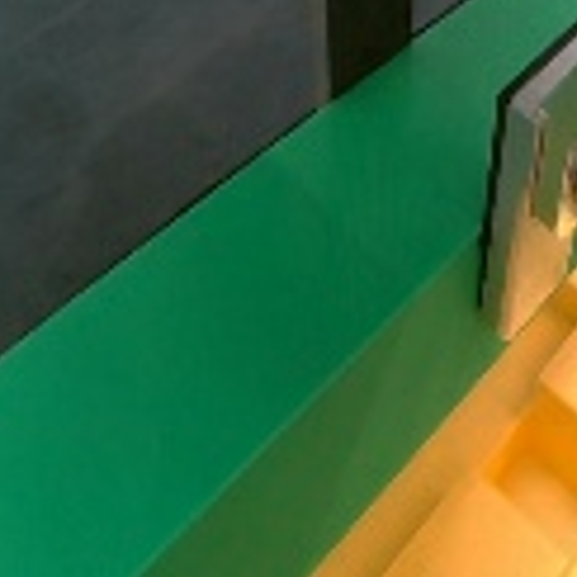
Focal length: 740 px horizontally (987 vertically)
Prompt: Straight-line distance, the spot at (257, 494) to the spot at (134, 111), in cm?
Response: about 24.9 cm

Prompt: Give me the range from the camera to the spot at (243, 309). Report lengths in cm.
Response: about 11.7 cm

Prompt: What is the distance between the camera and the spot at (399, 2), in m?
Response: about 0.144 m

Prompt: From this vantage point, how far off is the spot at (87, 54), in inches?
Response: about 12.8 in

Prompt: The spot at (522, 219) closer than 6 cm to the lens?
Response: no

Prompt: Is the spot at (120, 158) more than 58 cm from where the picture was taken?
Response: no

